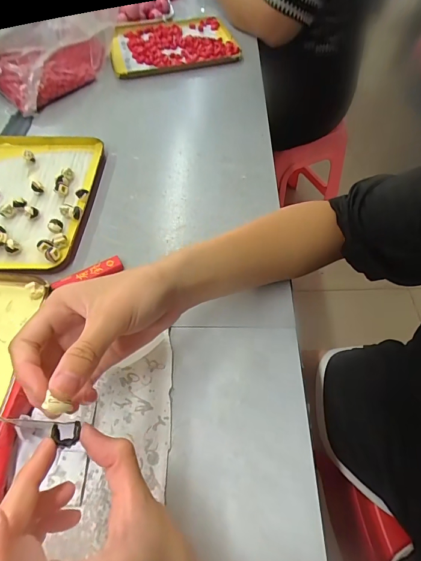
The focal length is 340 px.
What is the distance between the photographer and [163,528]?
0.192 m

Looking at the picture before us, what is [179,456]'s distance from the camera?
269 millimetres

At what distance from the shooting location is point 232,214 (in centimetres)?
42.5

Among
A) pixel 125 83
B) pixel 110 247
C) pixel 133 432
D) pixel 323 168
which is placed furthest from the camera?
pixel 323 168

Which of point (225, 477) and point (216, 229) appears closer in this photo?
point (225, 477)

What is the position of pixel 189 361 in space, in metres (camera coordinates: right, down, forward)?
(-0.020, 0.076, 0.314)

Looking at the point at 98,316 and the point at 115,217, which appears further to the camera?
the point at 115,217

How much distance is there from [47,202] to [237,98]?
0.480m

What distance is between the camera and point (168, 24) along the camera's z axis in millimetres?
697

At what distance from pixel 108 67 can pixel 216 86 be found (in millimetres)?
208

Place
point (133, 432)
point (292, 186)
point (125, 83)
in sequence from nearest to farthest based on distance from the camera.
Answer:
point (133, 432) → point (125, 83) → point (292, 186)

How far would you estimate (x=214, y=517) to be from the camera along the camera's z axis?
249 millimetres

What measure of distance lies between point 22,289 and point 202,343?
0.657ft

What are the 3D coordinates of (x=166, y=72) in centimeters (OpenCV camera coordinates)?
(-7.9, -37.8, 61.1)

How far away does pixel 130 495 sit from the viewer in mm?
182

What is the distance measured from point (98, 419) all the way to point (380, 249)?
297 mm

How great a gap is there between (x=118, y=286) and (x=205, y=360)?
12.6 centimetres

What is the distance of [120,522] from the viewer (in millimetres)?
173

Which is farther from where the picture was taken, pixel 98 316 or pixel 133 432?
pixel 133 432

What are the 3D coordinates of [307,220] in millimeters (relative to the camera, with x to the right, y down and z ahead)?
(93, -58, 322)

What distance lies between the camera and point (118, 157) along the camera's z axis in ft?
1.600

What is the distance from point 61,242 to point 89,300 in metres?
0.197

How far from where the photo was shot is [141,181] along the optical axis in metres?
0.457
